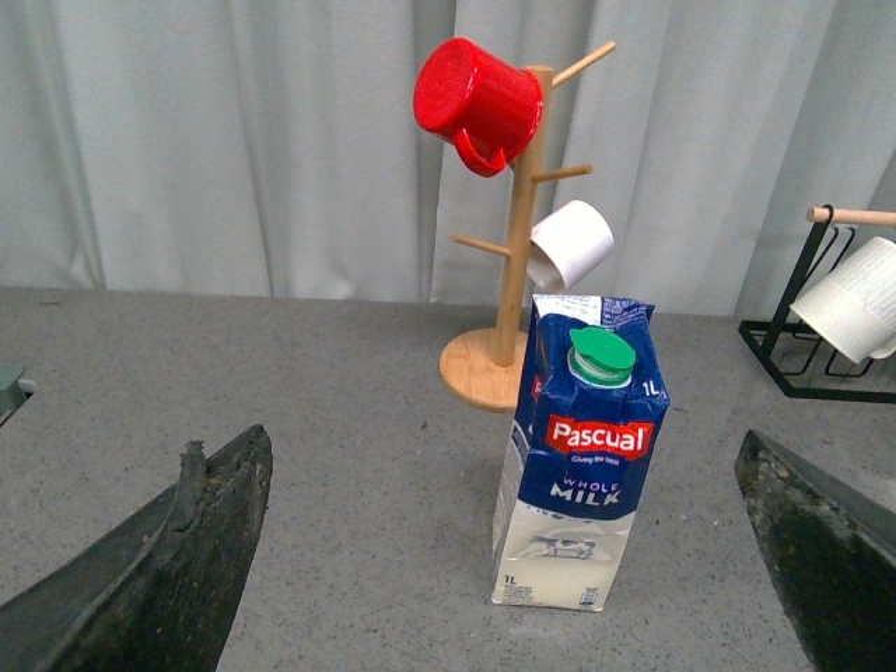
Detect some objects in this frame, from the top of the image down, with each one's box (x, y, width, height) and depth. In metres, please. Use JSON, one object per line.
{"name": "red mug", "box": [413, 38, 130, 138], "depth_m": 0.387}
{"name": "wooden mug tree", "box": [440, 42, 176, 370], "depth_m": 0.576}
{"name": "white mug", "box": [526, 200, 89, 93], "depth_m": 0.505}
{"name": "black metal dish rack", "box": [739, 204, 157, 199], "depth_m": 0.634}
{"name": "white mug", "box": [791, 237, 105, 127], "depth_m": 0.514}
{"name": "blue milk carton", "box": [493, 295, 176, 315], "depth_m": 0.269}
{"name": "gray green object", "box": [570, 326, 66, 60], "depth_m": 0.274}

